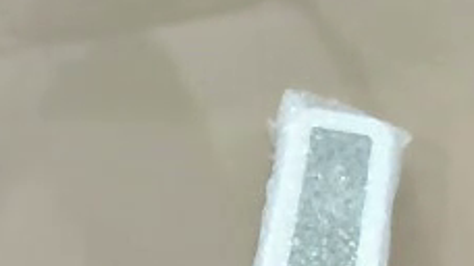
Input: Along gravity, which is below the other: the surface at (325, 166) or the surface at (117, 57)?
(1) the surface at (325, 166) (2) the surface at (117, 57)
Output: 2
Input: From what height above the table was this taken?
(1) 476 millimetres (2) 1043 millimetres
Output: 1
